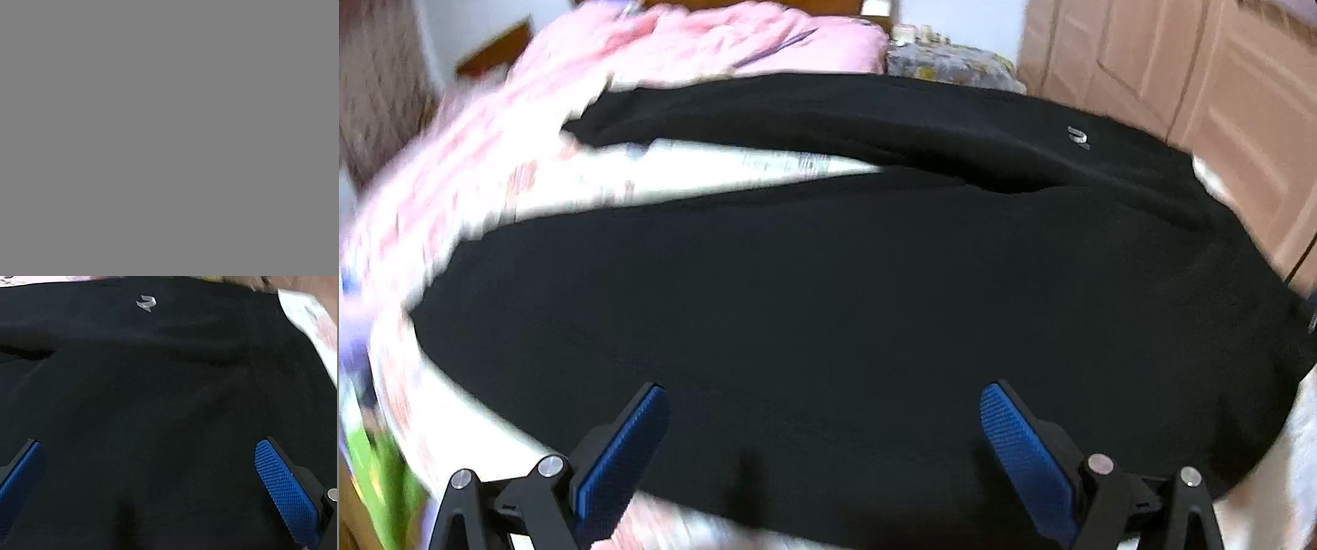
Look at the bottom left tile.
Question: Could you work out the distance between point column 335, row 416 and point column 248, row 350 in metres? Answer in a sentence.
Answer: Between point column 335, row 416 and point column 248, row 350, the distance is 0.122m.

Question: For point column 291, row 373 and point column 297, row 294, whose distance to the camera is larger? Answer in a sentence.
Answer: Out of point column 291, row 373 and point column 297, row 294, the one further from the camera is point column 297, row 294.

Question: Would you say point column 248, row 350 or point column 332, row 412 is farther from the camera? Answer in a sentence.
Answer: Of the two, point column 248, row 350 and point column 332, row 412, the farther is point column 248, row 350.

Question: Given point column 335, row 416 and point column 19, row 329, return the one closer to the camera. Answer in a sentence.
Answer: Of point column 19, row 329 and point column 335, row 416, the one nearer the lens is point column 335, row 416.

